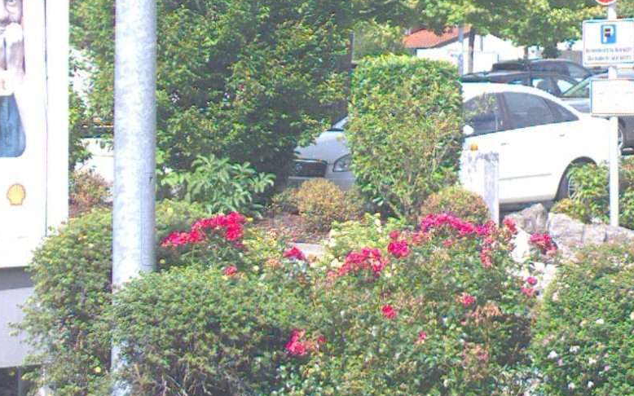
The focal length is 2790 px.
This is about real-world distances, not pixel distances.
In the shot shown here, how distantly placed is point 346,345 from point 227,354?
20.8 inches

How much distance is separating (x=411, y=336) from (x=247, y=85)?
52.9ft

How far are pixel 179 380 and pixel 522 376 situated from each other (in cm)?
174

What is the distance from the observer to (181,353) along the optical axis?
1160cm

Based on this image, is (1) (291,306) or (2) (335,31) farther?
(2) (335,31)

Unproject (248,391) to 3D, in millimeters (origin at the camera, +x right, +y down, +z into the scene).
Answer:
(-286, 808, 11776)

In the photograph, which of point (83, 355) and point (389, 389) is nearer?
point (389, 389)

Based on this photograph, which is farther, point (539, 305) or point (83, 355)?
point (83, 355)

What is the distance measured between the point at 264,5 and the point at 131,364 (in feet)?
44.6

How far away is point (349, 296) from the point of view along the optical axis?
1171cm

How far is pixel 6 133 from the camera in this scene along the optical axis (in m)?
13.6

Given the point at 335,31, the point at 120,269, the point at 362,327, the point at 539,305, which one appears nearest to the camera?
the point at 539,305

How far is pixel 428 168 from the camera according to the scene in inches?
988

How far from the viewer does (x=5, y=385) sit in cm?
1470

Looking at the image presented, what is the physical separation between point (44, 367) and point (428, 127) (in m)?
11.4

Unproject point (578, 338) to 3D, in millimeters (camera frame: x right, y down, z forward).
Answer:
(992, 529, 10579)

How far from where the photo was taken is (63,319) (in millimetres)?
13021

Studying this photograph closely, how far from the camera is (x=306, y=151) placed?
91.2ft

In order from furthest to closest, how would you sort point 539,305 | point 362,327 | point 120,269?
1. point 120,269
2. point 362,327
3. point 539,305

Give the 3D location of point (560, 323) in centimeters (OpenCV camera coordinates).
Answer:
(95, 48, 1089)

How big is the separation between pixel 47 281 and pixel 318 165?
14214 millimetres

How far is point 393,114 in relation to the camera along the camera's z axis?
25897mm

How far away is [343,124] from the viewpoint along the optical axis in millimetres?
26996
